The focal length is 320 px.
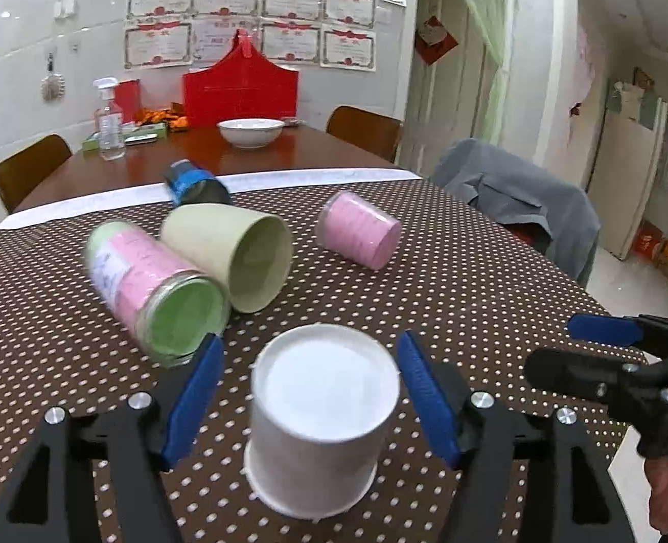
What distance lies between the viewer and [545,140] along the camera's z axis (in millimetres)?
1579

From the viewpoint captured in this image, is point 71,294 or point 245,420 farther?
point 71,294

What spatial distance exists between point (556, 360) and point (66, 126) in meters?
1.466

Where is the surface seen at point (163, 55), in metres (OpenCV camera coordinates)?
(-0.637, -0.827, 0.860)

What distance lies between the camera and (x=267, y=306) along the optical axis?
0.261m

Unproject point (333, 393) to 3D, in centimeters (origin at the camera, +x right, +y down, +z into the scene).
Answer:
(0.0, 4.3, 10.4)

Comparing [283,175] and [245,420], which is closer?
[245,420]

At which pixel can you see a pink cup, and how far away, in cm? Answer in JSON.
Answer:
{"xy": [360, 236], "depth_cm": 29.8}

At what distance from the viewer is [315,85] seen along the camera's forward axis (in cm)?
121.3

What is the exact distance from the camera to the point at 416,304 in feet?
0.940

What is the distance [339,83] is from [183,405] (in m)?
1.481

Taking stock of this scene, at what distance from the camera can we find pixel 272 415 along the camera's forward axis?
0.093 metres

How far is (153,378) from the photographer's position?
18.3cm

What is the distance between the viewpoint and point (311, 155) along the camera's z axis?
0.685m

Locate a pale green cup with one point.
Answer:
(234, 254)

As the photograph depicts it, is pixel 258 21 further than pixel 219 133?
Yes

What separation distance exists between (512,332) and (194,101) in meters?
1.105

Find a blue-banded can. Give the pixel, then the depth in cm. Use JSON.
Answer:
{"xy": [193, 183], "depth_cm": 31.8}

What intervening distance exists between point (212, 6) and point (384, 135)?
0.862 meters

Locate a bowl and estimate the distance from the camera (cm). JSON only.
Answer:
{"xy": [250, 132], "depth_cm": 66.7}

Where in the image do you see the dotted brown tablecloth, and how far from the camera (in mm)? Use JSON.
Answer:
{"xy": [459, 303], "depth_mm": 293}

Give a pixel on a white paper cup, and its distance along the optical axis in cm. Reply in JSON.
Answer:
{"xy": [319, 421], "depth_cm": 9.4}

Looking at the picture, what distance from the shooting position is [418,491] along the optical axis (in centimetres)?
14.5
